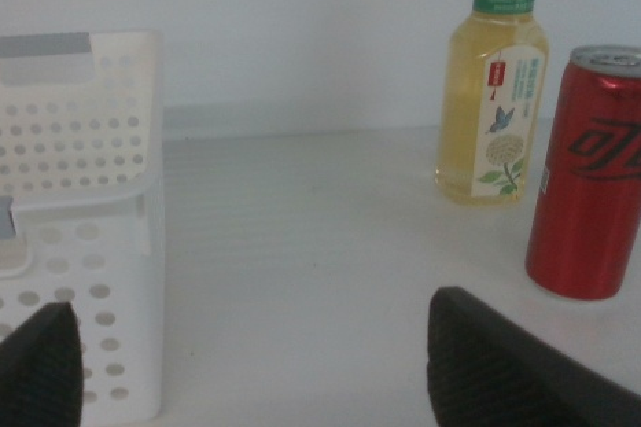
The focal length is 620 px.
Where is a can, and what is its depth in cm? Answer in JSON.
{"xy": [599, 169], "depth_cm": 33.5}
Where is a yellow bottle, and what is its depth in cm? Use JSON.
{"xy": [500, 84], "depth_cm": 44.0}
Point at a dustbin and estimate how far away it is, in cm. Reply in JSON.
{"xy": [74, 168], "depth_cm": 49.2}
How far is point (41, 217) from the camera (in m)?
0.248
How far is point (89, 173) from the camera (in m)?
0.494
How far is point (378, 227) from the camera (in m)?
0.472
